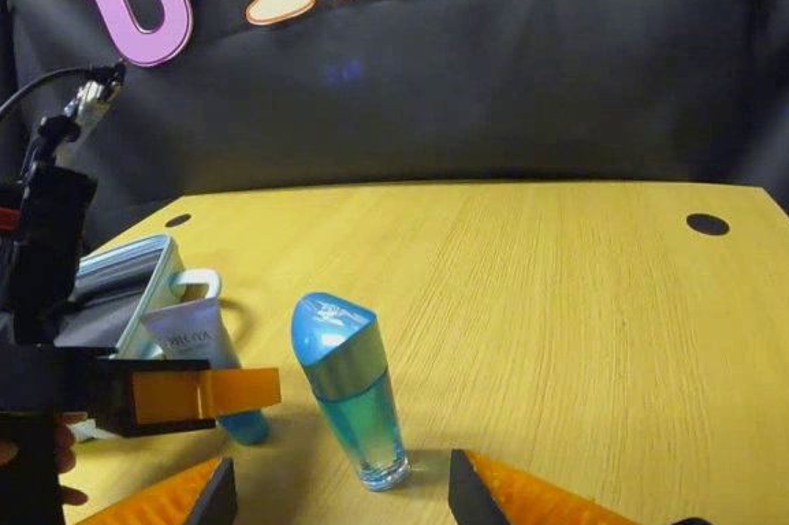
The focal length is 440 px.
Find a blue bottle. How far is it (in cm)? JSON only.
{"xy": [334, 327], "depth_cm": 17.0}
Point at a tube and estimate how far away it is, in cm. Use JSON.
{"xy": [189, 330], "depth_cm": 24.0}
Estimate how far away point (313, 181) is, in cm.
73.3
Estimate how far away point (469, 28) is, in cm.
46.9
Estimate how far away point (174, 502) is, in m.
0.11
